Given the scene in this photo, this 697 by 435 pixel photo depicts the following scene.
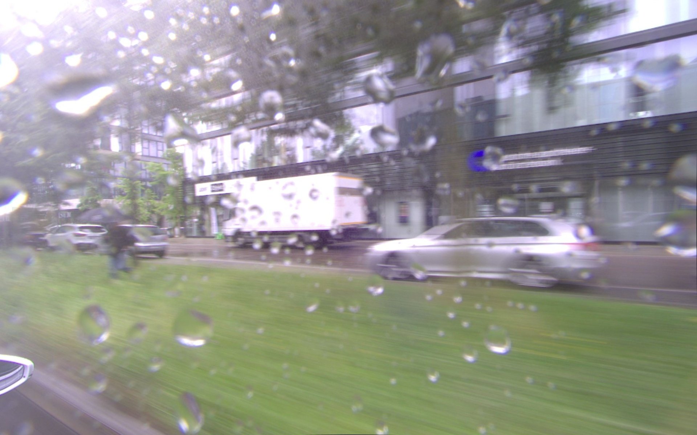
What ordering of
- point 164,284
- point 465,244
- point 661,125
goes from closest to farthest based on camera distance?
point 465,244 → point 164,284 → point 661,125

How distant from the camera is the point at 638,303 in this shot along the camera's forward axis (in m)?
5.52

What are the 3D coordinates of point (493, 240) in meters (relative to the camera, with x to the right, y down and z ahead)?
(3.00, 0.33, 7.38)

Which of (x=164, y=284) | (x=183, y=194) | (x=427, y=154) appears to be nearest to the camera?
(x=164, y=284)

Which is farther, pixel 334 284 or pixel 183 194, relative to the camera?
pixel 183 194

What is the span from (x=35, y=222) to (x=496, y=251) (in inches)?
2564

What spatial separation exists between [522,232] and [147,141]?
412 inches

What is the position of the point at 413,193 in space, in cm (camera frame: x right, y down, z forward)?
(369, -167, 2026)

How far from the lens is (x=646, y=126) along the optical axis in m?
14.5

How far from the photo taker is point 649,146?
14683 millimetres

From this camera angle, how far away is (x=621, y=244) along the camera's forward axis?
49.3ft

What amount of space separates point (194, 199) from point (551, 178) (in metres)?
26.3

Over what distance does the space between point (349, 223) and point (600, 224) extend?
1077 centimetres

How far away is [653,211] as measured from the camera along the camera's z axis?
1474 centimetres

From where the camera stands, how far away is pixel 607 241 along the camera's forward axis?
15367 millimetres

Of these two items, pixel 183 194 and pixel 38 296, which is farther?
pixel 183 194

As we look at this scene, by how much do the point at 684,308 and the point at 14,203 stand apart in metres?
22.6

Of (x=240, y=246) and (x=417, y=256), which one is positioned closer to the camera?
(x=417, y=256)

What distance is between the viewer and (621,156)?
15.1m

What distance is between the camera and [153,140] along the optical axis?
10.9 meters

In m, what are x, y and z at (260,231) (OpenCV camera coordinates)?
(-4.94, 0.42, 19.79)

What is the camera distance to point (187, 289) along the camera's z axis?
6.45m

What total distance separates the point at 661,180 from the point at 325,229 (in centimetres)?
1420
